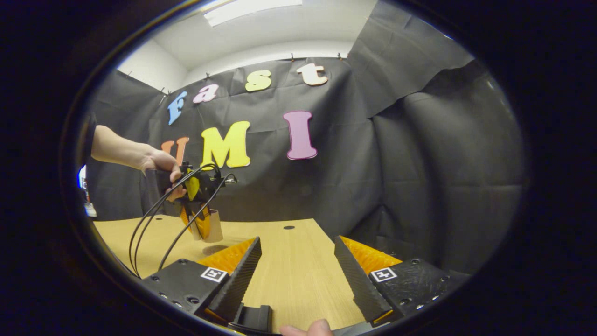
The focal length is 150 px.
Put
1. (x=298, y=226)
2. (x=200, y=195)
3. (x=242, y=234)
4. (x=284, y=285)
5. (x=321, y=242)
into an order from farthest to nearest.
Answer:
(x=298, y=226) → (x=242, y=234) → (x=321, y=242) → (x=200, y=195) → (x=284, y=285)

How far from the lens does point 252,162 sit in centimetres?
82.4

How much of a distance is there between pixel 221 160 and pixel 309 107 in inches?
25.78

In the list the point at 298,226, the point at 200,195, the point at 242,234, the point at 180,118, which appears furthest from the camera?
the point at 180,118

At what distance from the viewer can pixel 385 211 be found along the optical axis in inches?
27.00

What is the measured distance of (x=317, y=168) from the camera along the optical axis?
0.799 m

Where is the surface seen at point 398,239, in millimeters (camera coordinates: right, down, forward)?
(513, 395, 579)

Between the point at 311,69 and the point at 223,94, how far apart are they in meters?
0.713

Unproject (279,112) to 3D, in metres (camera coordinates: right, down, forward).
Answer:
(-0.127, -0.425, 0.850)

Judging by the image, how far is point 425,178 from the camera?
1.532 feet

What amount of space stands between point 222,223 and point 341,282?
0.762 meters

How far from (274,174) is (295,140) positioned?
23.8cm

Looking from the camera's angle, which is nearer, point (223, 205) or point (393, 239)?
point (393, 239)

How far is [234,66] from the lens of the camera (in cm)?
95.7

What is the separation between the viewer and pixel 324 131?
0.796 m

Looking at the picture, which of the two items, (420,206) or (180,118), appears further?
(180,118)

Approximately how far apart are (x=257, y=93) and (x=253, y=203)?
846mm

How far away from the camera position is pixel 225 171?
82.6cm

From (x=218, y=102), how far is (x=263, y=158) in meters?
0.675

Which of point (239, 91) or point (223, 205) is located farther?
point (239, 91)

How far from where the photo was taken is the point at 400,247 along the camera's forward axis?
1.800 ft

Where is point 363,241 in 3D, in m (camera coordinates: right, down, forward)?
(0.362, 0.448, 0.713)

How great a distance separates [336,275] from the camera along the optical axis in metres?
0.265
